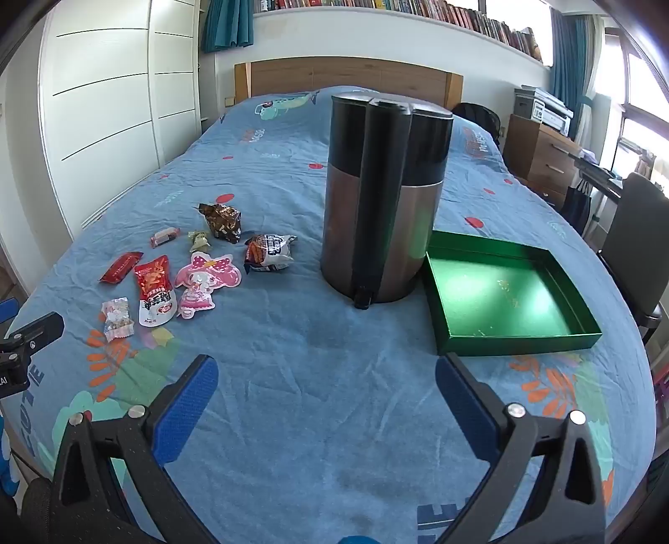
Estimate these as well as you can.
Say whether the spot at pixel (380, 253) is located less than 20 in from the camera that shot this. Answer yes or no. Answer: Yes
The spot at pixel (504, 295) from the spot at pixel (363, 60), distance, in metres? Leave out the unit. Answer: 1.69
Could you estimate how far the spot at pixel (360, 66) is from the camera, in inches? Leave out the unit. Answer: 49
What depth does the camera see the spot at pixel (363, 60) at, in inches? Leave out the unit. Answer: 47
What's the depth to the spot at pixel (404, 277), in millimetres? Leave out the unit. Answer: 303
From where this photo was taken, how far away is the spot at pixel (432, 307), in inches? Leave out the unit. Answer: 12
